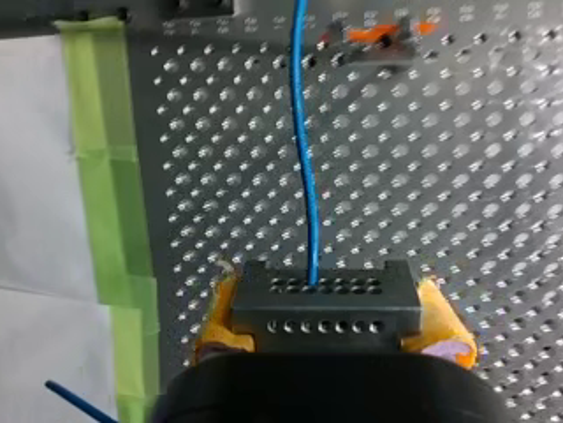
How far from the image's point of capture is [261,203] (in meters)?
0.389

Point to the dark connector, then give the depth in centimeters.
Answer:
(326, 300), 11.4 centimeters

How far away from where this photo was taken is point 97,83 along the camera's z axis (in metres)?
0.401

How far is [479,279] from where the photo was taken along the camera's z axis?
358mm

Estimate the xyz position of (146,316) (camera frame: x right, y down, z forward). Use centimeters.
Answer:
(-10.8, 8.5, 43.4)

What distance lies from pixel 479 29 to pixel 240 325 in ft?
0.934

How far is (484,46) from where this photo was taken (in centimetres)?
32.7

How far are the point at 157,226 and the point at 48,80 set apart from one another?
134 mm

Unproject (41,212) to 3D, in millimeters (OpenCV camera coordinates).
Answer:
(-191, 1, 439)

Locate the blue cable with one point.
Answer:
(303, 159)

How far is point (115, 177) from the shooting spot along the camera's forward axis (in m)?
0.414

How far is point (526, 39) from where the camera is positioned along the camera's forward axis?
0.320 meters

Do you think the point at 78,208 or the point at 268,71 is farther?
the point at 78,208

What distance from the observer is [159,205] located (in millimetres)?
410

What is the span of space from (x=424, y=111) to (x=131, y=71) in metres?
0.210

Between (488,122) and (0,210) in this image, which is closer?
(488,122)

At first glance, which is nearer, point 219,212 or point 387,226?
point 387,226

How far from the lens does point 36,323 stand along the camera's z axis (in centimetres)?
46.9

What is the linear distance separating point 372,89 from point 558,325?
205 millimetres
